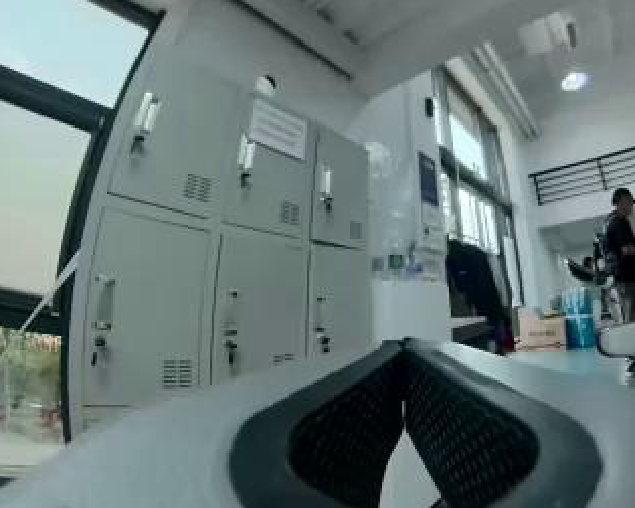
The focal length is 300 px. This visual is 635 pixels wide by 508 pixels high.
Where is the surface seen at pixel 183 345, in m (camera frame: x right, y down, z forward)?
(-0.321, 0.220, 0.735)

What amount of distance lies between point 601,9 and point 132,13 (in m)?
5.463

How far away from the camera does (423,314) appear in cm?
128.5

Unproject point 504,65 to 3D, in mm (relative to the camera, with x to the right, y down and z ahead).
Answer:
(3059, -3108, 3828)

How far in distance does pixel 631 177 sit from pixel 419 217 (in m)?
5.064

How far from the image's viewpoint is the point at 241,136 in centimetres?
87.3

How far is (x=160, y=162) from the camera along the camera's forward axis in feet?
2.375

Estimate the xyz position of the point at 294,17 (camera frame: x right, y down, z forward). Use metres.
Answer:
(-0.195, -1.332, 1.449)

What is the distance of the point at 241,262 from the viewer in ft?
2.798

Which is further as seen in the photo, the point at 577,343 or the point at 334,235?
the point at 577,343

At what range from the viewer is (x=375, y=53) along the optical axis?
1749mm

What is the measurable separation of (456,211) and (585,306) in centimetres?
251.6

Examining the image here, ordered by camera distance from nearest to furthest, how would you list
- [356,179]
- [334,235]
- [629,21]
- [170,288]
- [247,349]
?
[170,288] → [247,349] → [334,235] → [356,179] → [629,21]

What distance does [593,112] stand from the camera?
12.499 ft

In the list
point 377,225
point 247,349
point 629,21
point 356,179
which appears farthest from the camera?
point 629,21

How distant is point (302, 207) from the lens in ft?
3.286

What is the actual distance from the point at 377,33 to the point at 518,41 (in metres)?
3.631

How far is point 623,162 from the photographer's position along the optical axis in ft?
12.003

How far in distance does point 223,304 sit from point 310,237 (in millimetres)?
349

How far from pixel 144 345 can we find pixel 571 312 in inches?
192.67

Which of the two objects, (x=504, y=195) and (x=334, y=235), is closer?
(x=334, y=235)

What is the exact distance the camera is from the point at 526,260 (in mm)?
4570

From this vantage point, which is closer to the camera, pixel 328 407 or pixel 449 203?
pixel 328 407
